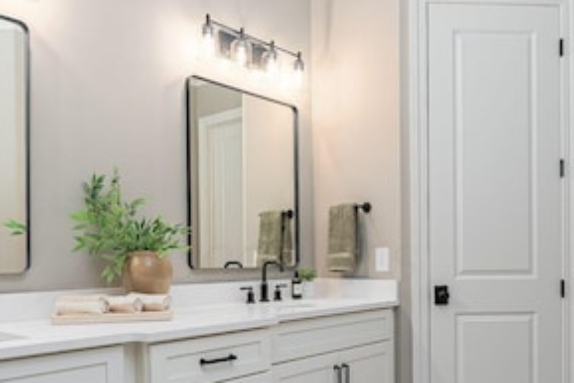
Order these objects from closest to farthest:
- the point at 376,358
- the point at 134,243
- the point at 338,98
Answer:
1. the point at 134,243
2. the point at 376,358
3. the point at 338,98

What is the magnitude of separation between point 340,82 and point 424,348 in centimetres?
146

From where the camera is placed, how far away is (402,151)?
295 centimetres

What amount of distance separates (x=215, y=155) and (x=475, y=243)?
132 centimetres

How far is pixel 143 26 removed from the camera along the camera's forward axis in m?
2.57

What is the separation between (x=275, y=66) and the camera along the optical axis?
309cm

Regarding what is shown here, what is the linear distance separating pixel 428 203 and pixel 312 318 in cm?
91

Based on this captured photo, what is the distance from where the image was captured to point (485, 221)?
2.90 meters

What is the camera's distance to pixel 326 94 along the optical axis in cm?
331

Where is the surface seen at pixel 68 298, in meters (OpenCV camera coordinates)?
(-0.77, 0.38, 2.06)

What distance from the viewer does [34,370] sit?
1.49 metres

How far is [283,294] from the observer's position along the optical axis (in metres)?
3.01

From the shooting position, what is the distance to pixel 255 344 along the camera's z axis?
6.73 ft

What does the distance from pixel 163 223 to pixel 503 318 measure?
1.69 m

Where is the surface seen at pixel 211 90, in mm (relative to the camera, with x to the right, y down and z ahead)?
(-345, -452, 2799)

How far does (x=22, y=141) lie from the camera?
2098 mm

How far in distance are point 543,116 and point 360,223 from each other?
1.02 metres

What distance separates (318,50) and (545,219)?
1496 mm

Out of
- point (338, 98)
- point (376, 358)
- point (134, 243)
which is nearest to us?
point (134, 243)

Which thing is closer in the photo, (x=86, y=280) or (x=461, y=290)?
(x=86, y=280)

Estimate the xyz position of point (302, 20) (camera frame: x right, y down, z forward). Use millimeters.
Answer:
(88, -919, 3390)
